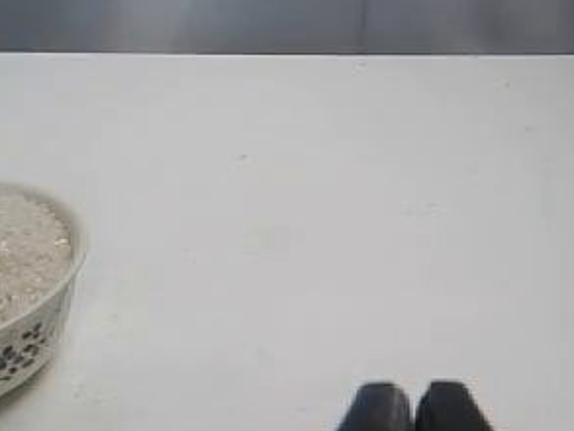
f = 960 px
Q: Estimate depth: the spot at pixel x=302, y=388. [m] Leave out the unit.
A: 0.393
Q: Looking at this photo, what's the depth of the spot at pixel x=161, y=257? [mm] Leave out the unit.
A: 480
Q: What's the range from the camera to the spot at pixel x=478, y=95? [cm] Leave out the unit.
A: 62.5
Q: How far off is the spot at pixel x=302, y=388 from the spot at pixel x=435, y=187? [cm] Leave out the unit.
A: 17.6
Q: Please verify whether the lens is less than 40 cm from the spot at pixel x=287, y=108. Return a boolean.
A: false
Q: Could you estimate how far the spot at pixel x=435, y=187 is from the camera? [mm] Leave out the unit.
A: 527
